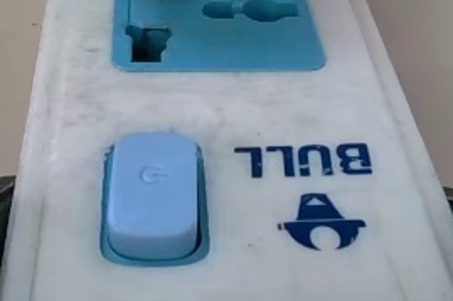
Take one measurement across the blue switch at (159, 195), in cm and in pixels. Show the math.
Actual size ≈ 1.1 cm
Endpoints: (106, 195), (199, 195)
Apparent size = 199 − 106 = 93 px
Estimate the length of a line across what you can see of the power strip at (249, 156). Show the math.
Actual size ≈ 5.6 cm
Endpoints: (29, 119), (439, 188)
Apparent size = √((439 − 29)² + (188 − 119)²) = 416 px
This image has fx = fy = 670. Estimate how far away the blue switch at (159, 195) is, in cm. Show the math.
Depth = focal length × actual size ÷ apparent size = 670 × 1.1 ÷ 93 = 7.9 cm
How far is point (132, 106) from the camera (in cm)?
9.6
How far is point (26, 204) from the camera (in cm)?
8.2
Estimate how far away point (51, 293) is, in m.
0.073
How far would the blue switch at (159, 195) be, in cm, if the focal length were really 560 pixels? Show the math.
Depth = focal length × actual size ÷ apparent size = 560 × 1.1 ÷ 93 = 6.6 cm
